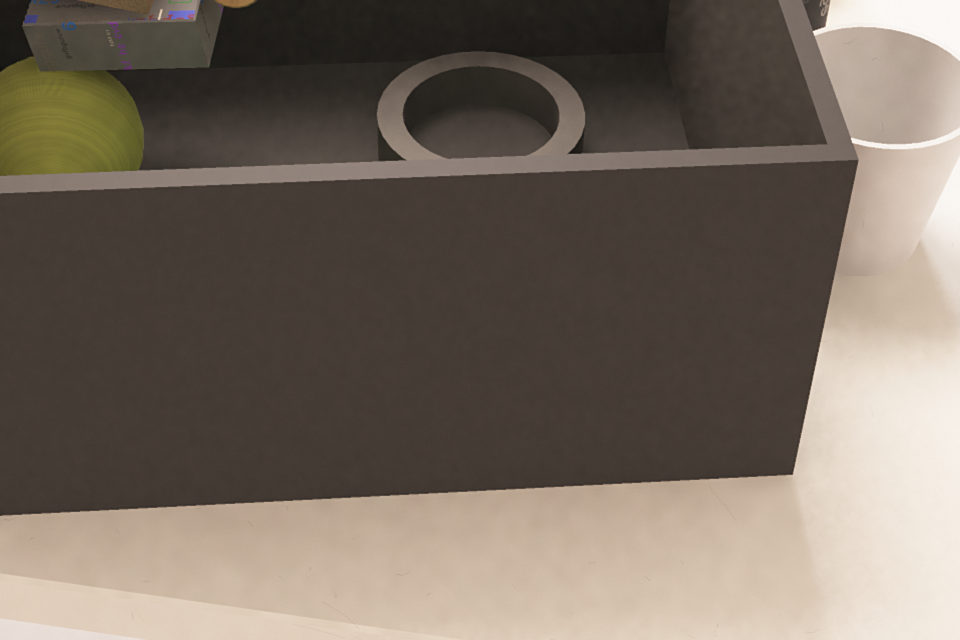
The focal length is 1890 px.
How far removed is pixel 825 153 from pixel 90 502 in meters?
0.323

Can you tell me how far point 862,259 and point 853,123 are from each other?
0.239 feet

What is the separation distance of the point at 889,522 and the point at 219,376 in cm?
27.8

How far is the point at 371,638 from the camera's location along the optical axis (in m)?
0.731

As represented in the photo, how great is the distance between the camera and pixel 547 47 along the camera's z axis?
98.3cm

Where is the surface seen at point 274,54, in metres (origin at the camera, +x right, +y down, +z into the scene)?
(-0.106, -0.136, 0.972)

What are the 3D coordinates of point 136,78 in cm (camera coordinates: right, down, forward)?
(-17.6, -12.3, 96.7)

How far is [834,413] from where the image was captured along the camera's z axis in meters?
0.814

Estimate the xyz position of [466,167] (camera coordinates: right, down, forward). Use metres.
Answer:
(-0.005, -0.053, 0.662)

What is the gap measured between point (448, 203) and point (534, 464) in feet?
0.482

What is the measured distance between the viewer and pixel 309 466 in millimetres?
759

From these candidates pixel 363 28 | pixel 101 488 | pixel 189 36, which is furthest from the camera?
pixel 363 28

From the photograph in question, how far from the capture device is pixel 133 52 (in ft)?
2.709

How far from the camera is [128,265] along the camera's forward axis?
2.214ft

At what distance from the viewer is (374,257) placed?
68.2 cm

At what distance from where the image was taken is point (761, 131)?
2.550 ft

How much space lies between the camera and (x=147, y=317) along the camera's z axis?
2.275ft

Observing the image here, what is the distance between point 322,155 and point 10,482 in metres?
0.253

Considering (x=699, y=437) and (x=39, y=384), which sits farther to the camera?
(x=699, y=437)

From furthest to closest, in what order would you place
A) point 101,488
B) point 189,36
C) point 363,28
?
point 363,28 > point 189,36 > point 101,488

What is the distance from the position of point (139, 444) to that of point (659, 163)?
0.235 meters

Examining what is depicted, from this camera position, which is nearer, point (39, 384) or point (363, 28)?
point (39, 384)
